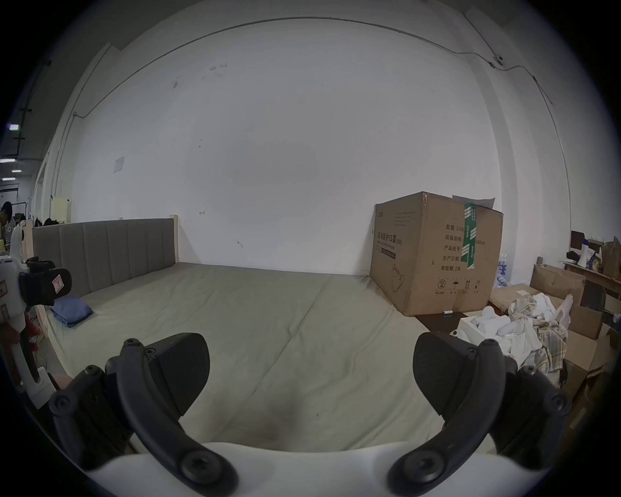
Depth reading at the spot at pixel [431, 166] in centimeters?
It's roughly 112.4 centimeters from the lens.
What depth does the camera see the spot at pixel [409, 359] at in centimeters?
Maybe 39.8 centimeters.
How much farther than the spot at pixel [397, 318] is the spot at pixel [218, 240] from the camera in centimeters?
by 62.5 centimeters
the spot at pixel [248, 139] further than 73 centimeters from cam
yes
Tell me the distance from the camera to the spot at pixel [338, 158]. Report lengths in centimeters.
It's 115.8 centimeters away.
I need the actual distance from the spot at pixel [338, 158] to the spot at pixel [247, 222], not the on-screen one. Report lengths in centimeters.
It's about 77.2 centimeters.
